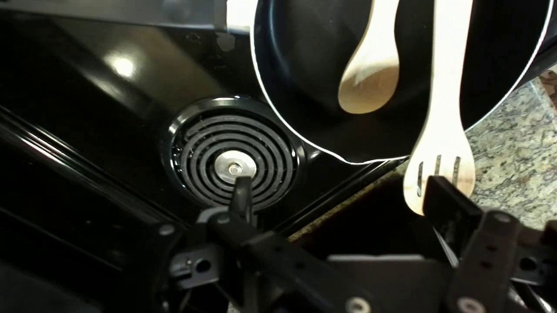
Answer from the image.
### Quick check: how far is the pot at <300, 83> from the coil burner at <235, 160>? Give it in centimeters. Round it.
13cm.

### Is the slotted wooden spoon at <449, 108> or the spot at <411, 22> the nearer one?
The slotted wooden spoon at <449, 108>.

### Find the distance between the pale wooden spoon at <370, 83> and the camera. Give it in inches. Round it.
12in.

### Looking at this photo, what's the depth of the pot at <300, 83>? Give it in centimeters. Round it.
33cm.

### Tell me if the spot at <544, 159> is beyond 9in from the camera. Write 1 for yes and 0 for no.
1

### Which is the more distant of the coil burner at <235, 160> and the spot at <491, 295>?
The coil burner at <235, 160>.

